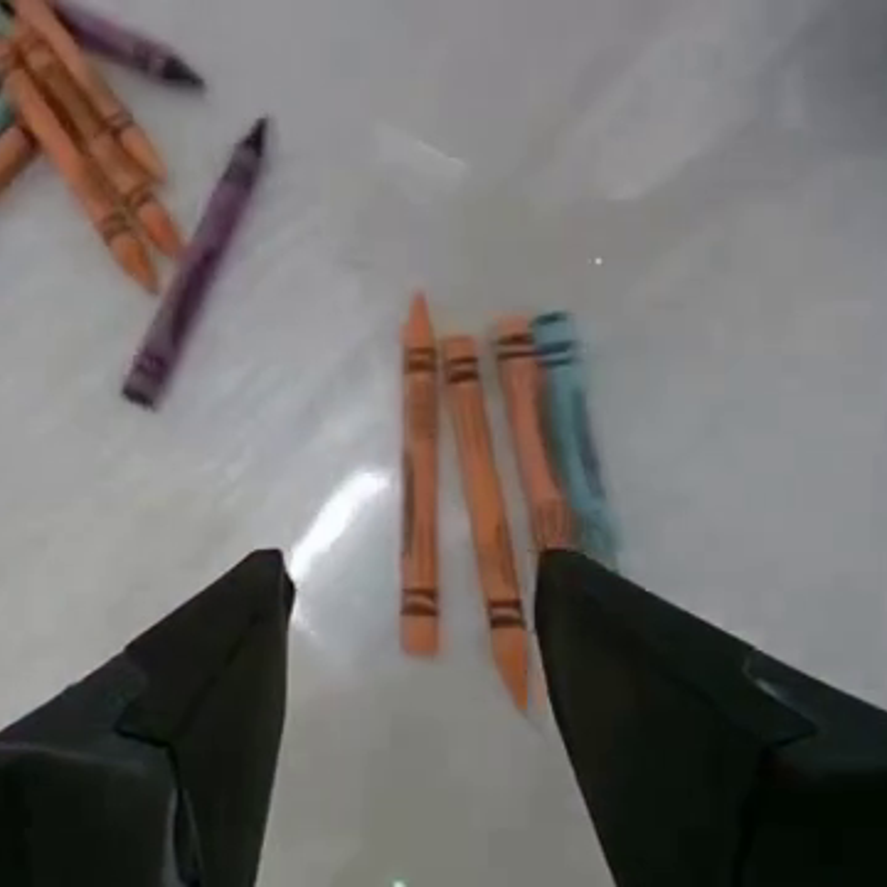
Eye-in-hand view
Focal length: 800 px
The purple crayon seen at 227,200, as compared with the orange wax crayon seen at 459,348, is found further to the left in the image.
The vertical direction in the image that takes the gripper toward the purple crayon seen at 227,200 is up.
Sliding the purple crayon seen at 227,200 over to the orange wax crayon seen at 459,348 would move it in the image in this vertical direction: down.
